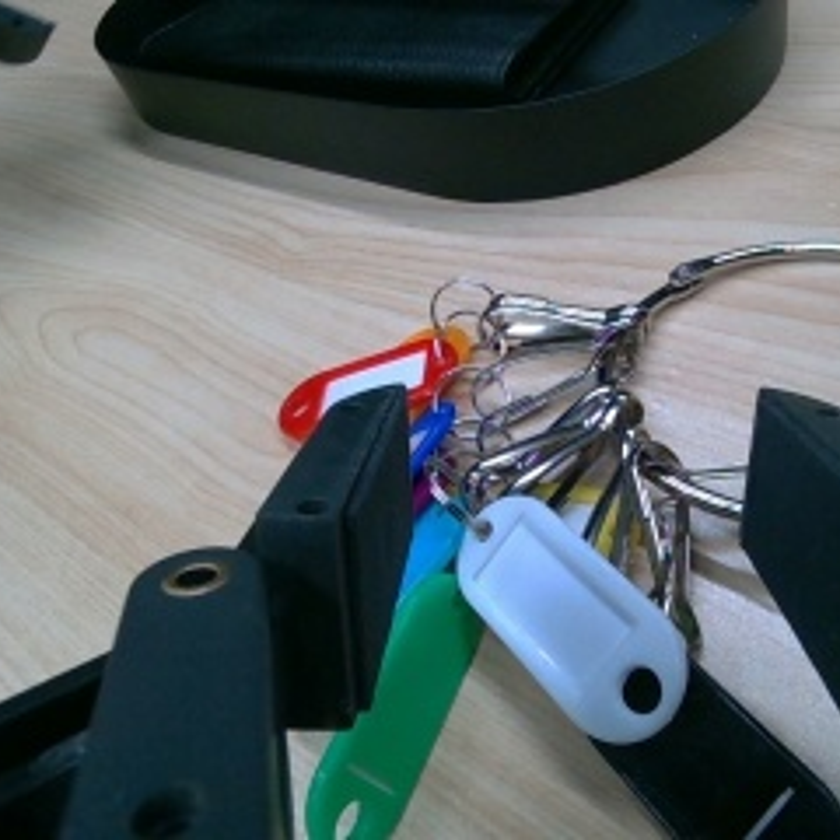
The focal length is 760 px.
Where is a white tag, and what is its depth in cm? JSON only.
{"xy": [586, 635], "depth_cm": 11.7}
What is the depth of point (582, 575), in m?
0.122
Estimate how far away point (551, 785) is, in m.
0.124
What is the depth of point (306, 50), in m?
0.282
